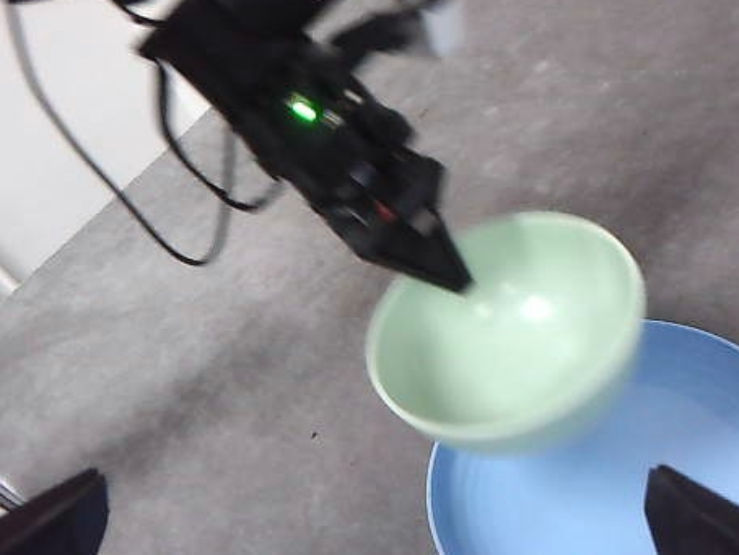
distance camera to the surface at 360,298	58.5 centimetres.
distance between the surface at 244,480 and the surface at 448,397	18.6 centimetres.
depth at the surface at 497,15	81.6 centimetres.
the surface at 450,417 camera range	38.1 centimetres.
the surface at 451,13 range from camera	34.9 centimetres.
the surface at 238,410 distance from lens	55.2 centimetres.
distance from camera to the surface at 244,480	50.1 centimetres.
